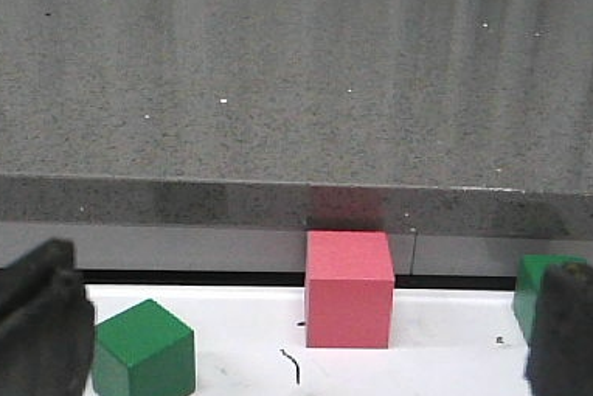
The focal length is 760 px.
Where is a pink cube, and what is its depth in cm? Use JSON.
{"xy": [348, 264], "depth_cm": 53.4}
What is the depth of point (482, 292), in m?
0.612
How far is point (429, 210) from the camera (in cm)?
58.0
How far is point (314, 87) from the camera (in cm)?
74.2
